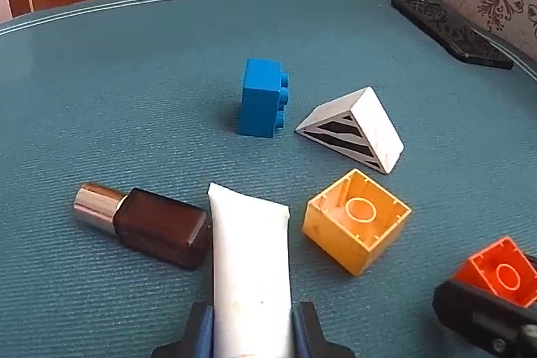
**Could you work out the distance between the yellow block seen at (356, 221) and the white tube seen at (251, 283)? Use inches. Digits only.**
2

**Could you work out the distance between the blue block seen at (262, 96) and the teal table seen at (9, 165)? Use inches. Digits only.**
6

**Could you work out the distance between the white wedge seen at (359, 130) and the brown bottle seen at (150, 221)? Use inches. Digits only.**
4

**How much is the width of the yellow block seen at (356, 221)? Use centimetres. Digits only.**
3

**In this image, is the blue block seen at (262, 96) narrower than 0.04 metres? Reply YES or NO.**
YES

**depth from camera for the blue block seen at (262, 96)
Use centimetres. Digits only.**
19

